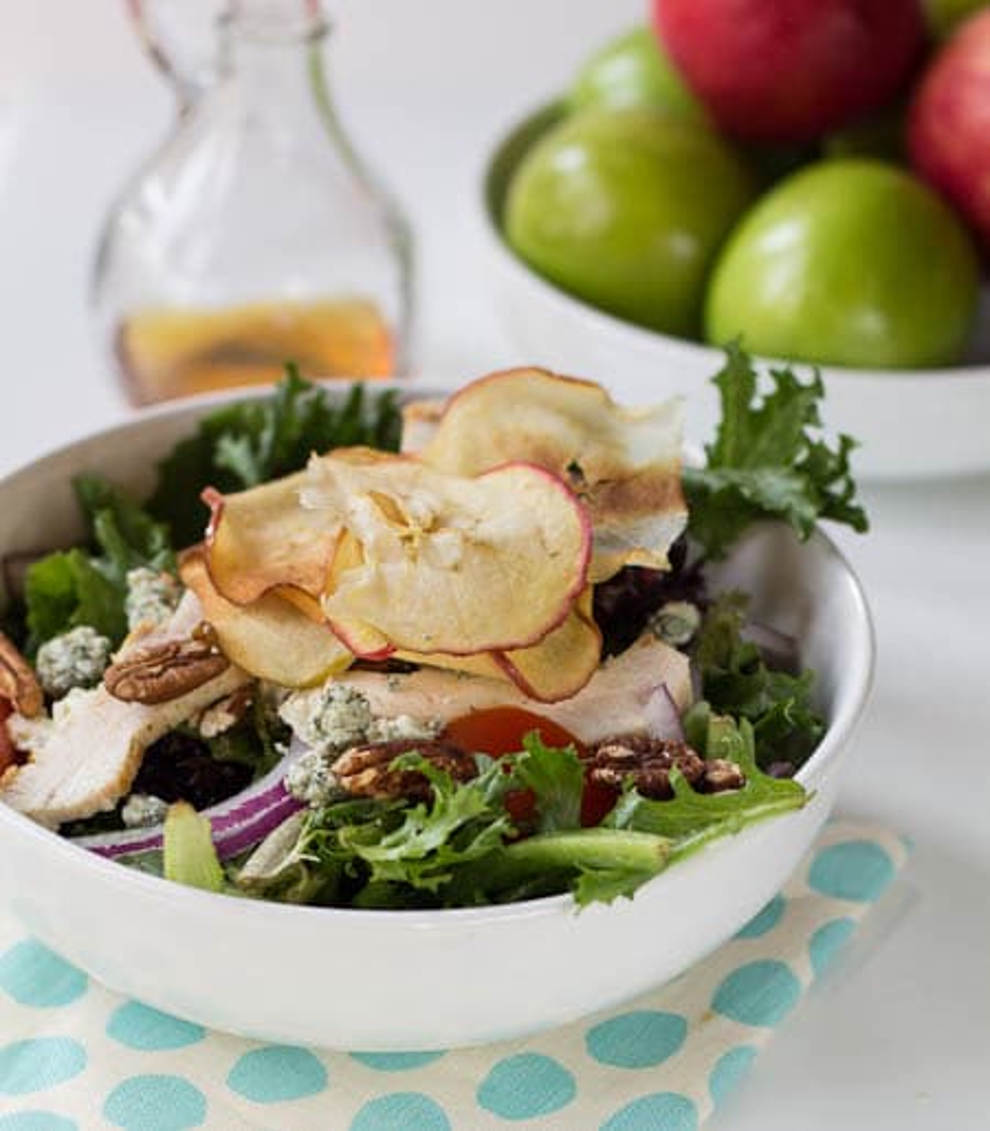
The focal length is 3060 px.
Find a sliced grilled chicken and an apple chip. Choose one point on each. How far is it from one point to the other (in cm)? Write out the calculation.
Sliced grilled chicken: at (573, 714), depth ~ 63.7 cm
Apple chip: at (449, 555), depth ~ 63.5 cm
Gap across the image ~ 4.2 cm
Depth gap = 63.7 - 63.5 = 0.2 cm
Straight-line distance = sqrt(gap across the image**2 + depth gap**2) = sqrt(4.2**2 + 0.2**2) = 4.2 cm
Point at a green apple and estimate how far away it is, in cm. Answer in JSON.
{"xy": [848, 271], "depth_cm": 81.4}
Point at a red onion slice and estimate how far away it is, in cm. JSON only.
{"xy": [223, 819], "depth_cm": 61.3}
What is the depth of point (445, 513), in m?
0.651
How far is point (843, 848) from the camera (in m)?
0.688
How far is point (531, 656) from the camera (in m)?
0.632
